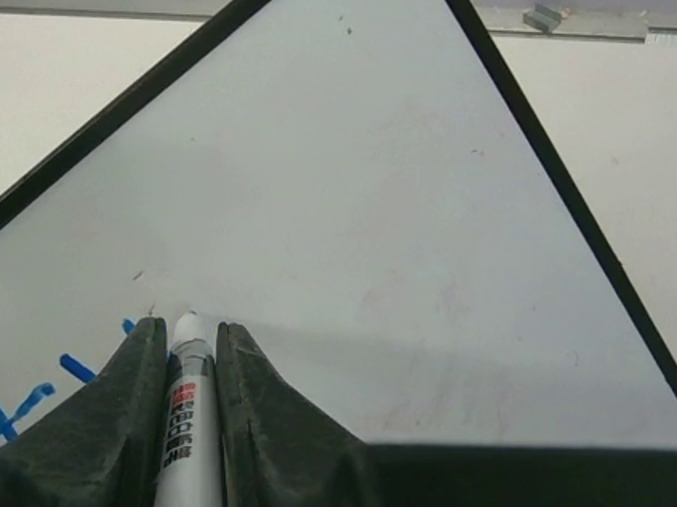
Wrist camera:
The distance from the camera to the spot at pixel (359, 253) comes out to 19.7 cm.
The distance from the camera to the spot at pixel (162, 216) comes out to 17.5 cm.
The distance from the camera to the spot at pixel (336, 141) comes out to 18.8 cm.
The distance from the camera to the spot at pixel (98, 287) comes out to 17.3 cm.
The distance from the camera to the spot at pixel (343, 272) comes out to 19.7 cm.
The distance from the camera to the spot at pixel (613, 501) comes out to 3.5 cm.
